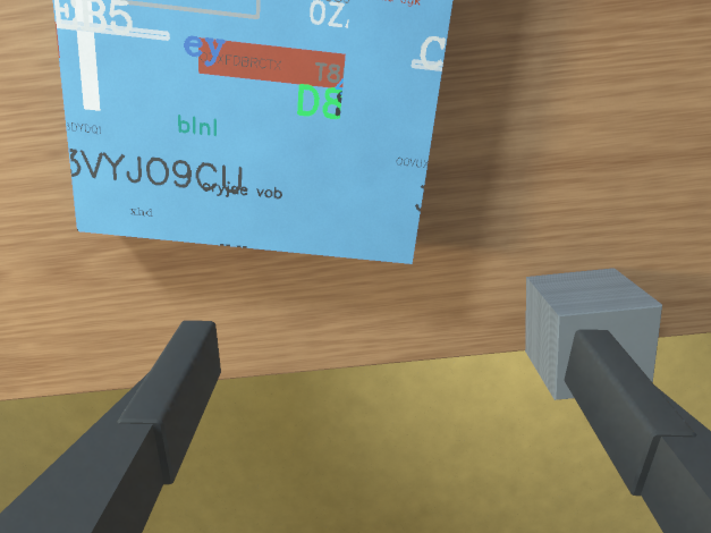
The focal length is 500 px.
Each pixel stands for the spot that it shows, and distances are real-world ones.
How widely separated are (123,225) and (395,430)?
42.55 inches

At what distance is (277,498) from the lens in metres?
1.282

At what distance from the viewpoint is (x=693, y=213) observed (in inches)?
9.77

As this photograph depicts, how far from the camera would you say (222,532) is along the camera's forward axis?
1.326 meters

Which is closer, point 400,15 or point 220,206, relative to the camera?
point 400,15

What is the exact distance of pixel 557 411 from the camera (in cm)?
118.0

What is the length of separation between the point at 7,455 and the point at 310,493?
0.756m

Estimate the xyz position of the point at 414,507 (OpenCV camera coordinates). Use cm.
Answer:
(15.3, 62.6, 129.2)

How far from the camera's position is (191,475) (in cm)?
125.6

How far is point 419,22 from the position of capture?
0.195m

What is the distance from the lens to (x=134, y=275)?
262mm

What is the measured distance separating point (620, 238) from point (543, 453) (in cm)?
113.1

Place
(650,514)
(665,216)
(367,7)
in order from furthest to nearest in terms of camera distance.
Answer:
(650,514) > (665,216) > (367,7)

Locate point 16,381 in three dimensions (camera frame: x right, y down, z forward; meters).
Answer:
(-0.194, 0.066, 0.286)

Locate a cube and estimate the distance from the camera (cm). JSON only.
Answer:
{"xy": [589, 310], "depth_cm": 22.0}

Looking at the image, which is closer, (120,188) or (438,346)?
(120,188)

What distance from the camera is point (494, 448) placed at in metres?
1.221

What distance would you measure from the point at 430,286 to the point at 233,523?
1.297m
